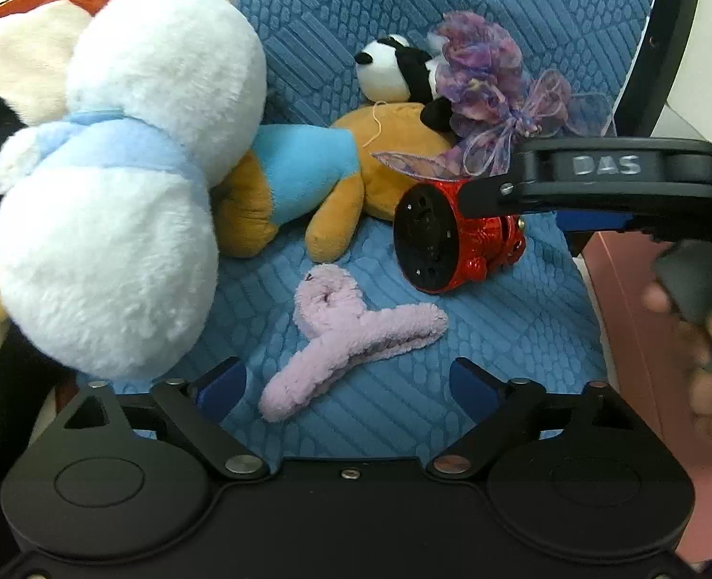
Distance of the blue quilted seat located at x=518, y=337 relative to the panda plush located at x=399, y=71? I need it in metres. 0.226 metres
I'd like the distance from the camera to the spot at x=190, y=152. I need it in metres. 0.148 metres
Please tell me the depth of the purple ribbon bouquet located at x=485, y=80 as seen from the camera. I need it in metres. 0.207 metres
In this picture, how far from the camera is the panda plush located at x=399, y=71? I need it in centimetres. 24.9 centimetres
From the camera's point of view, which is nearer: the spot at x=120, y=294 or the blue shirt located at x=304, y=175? the spot at x=120, y=294
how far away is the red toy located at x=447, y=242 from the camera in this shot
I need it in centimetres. 21.9 centimetres
